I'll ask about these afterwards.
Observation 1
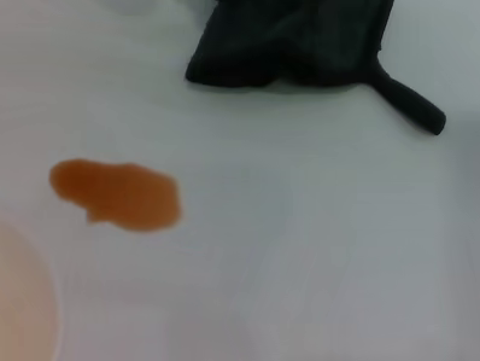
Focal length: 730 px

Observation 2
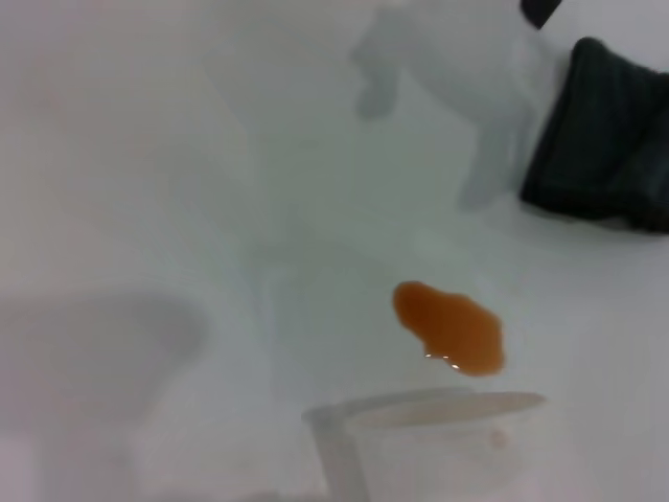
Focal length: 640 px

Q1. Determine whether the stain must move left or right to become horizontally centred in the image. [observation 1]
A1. right

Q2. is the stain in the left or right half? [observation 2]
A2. right

